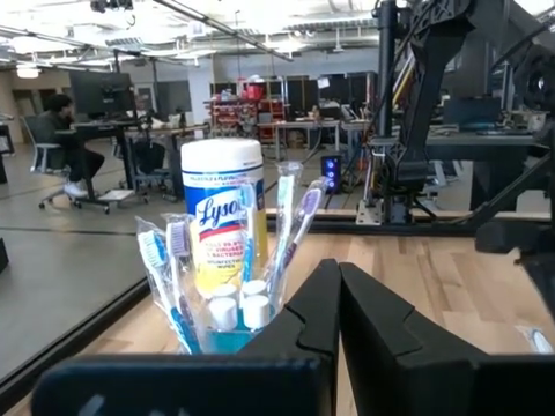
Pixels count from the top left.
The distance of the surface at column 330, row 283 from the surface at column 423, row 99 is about 0.590 m.
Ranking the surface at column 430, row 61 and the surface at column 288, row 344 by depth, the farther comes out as the surface at column 430, row 61.
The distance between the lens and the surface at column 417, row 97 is 0.595 m.
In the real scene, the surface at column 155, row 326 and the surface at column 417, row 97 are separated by 0.511 m, point to point.
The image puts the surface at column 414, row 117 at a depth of 0.615 m.
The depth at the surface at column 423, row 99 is 0.597 m.
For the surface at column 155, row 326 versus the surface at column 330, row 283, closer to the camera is the surface at column 330, row 283.
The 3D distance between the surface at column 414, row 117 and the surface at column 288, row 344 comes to 0.624 m.
